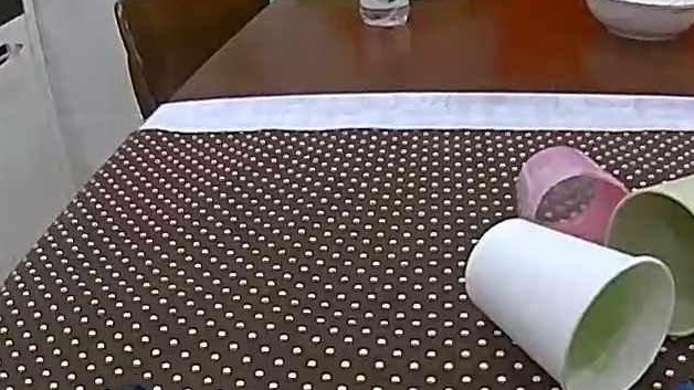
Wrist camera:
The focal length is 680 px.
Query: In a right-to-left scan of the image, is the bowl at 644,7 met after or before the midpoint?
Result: before
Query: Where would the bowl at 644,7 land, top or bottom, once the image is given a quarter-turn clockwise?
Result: bottom
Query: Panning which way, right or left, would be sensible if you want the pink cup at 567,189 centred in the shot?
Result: right
